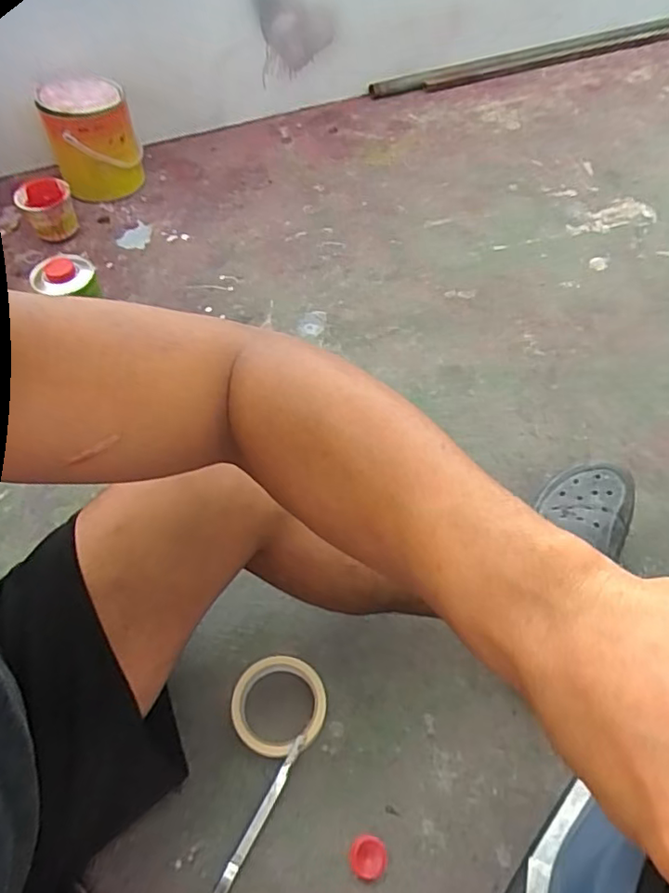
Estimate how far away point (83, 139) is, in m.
1.09
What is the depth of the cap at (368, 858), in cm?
56.7
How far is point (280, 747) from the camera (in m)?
0.62
